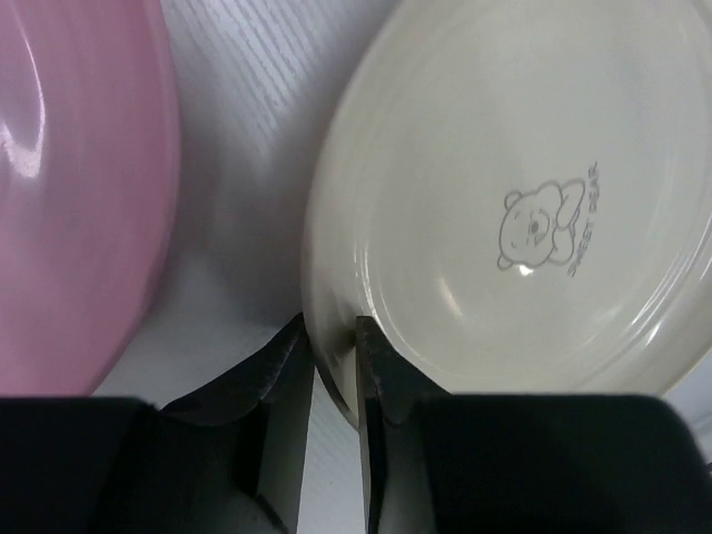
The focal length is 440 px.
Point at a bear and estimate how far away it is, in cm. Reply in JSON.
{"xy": [537, 230], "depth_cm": 15.6}
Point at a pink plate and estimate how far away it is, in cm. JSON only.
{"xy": [90, 108], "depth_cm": 10.3}
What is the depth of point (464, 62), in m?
0.125
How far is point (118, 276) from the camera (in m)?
0.120
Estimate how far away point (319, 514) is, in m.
0.185
